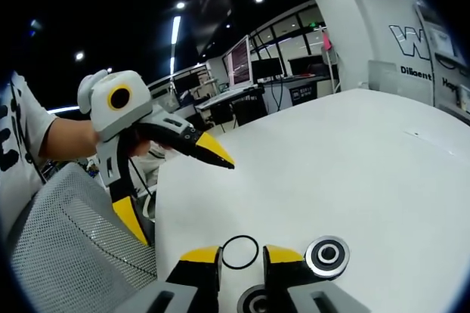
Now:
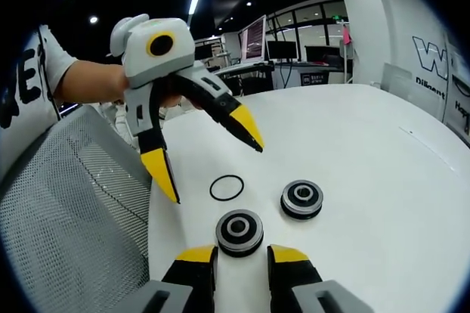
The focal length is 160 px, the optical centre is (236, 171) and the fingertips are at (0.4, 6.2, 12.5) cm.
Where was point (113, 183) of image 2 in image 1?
[111, 241]
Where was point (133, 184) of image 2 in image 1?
[130, 240]
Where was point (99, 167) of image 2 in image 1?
[94, 228]
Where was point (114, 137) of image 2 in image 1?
[101, 193]
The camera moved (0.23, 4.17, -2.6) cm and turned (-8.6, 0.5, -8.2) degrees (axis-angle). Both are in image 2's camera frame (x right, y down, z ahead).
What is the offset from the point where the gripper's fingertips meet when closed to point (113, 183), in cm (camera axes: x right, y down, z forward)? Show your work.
In image 1: (111, 241)
Lens distortion: too large to triangulate
Depth ≈ 19.5 cm
Right of the camera ≈ -19.2 cm
Down from the camera ≈ 1.9 cm
From the fingertips = (right, down, depth) − fingertips = (-19.2, 1.9, 19.5) − (0.4, 6.2, 12.5) = (-19.6, -4.3, 7.0) cm
Would the fingertips close on that exact spot? no
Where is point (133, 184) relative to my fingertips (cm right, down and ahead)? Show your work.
In image 1: (130, 240)
Lens distortion: too large to triangulate
Depth ≈ 23.0 cm
Right of the camera ≈ -17.5 cm
Down from the camera ≈ 2.3 cm
From the fingertips = (right, down, depth) − fingertips = (-17.5, 2.3, 23.0) − (0.4, 6.2, 12.5) = (-17.9, -3.9, 10.5) cm
Would the fingertips close on that exact spot? no
